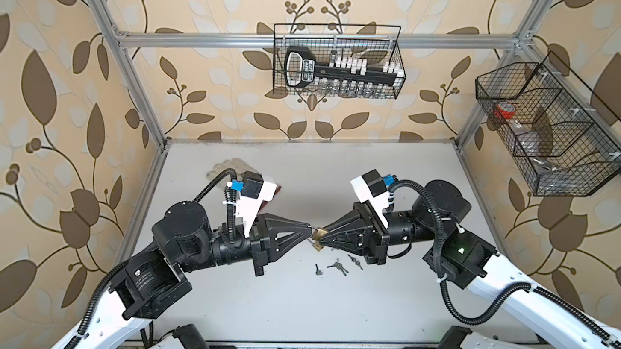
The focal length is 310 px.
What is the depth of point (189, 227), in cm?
40.6
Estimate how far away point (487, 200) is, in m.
1.115
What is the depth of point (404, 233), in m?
0.517
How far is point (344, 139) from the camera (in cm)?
126.1
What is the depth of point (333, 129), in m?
1.232
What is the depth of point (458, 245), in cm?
50.3
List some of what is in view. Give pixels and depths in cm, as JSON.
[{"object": "black padlock loose keys", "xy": [339, 265], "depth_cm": 90.8}]
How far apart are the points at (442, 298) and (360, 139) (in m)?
0.840
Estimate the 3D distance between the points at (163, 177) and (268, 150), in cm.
39.8
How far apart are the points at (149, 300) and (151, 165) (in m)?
0.915
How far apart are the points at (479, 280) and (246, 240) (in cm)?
36.3
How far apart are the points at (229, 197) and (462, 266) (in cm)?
36.6
